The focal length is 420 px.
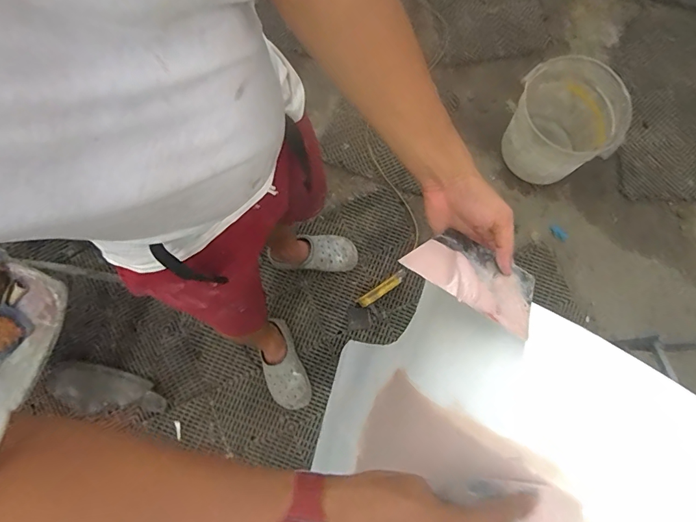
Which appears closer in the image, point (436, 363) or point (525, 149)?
point (436, 363)

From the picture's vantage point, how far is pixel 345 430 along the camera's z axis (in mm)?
692

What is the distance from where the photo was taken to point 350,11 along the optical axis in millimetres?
361

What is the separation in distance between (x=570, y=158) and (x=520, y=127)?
187 millimetres

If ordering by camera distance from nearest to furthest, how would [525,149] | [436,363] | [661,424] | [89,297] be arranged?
[661,424], [436,363], [525,149], [89,297]

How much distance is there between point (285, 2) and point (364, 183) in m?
1.136

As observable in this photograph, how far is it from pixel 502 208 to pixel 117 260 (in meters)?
0.498

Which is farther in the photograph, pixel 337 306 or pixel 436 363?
pixel 337 306

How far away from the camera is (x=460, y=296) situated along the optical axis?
0.424m

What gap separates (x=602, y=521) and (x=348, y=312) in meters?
1.068

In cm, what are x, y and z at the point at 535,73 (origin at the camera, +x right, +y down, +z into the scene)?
(56.0, -55.9, 122.6)

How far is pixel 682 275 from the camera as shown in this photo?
1.348 meters

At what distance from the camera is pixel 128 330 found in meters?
1.397

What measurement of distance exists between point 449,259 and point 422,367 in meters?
0.142

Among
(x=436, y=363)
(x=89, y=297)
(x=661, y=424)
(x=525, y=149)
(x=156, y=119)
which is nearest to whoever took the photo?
(x=156, y=119)

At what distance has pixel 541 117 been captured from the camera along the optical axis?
148.3 centimetres

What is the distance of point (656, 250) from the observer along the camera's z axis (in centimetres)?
137.9

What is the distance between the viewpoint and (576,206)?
141.4 centimetres

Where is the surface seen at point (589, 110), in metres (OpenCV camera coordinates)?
(0.785, -0.490, 1.321)

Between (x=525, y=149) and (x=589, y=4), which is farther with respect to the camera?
(x=589, y=4)

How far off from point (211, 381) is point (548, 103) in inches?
57.38

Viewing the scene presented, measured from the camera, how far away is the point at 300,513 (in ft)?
1.023

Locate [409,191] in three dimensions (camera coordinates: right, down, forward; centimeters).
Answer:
(21.4, -24.0, 144.8)
